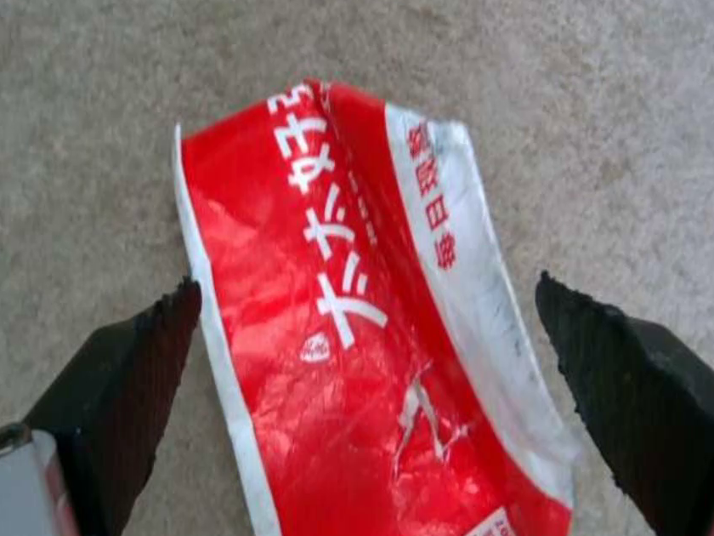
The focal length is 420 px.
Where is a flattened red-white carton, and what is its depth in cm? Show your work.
Pixel: (355, 330)
Opposite edges: (215, 379), (515, 301)
Apparent size = √((515 - 215)² + (379 - 301)²) = 310 px
Physical size ≈ 8.9 cm
Distance = focal length × physical size / apparent size = 420 × 8.9 / 310 = 12.1 cm
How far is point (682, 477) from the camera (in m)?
0.075
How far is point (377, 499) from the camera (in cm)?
12.2
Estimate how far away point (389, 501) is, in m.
0.122
